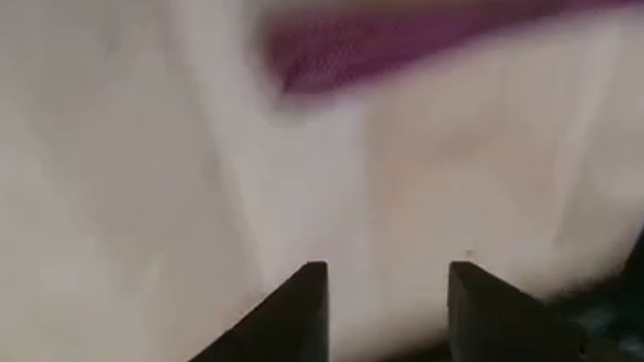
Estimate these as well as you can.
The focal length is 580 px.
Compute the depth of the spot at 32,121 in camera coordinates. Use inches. about 6.1 inches
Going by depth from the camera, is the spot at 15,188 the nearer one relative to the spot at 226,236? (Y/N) Y
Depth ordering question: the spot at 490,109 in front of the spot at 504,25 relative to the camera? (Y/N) N
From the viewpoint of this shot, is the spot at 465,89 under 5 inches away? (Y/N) N
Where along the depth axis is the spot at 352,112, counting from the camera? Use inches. about 7.3 inches
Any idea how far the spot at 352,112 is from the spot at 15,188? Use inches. about 4.0 inches
